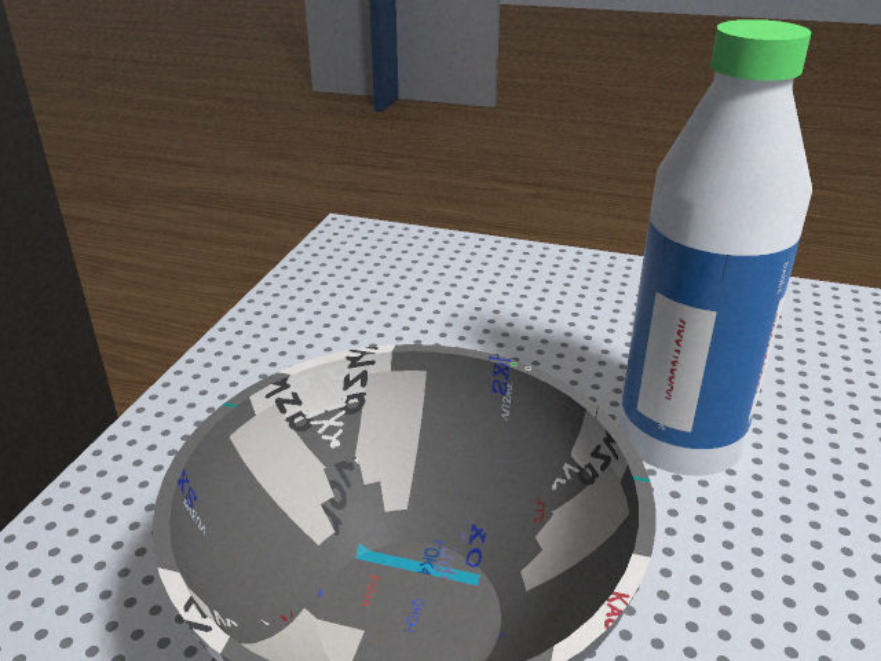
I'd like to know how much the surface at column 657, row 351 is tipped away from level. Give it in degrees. 90
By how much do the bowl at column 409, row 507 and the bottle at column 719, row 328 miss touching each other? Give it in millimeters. 56
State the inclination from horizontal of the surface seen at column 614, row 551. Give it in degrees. 66
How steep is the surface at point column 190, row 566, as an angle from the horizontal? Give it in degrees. 70
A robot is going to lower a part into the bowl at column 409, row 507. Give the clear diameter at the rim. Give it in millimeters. 141
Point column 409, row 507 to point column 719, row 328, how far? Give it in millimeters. 136
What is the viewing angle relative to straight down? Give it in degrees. 57
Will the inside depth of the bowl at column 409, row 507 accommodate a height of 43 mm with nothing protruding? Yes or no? Yes.
